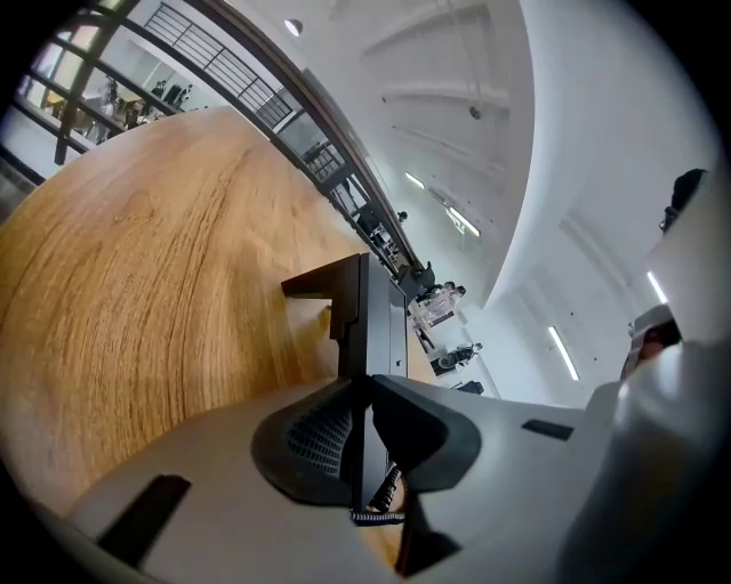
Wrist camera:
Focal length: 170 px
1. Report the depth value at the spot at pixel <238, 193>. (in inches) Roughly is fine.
7 inches.
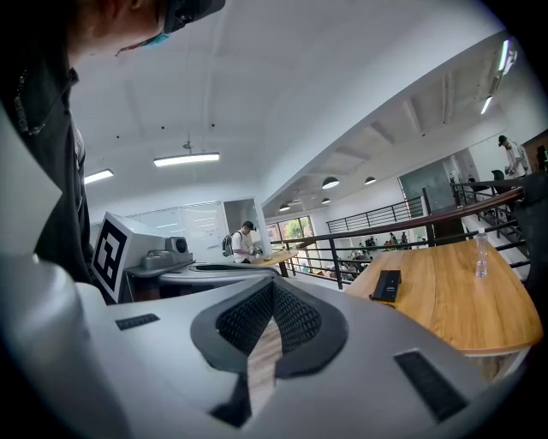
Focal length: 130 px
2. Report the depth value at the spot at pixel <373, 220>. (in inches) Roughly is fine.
186 inches.
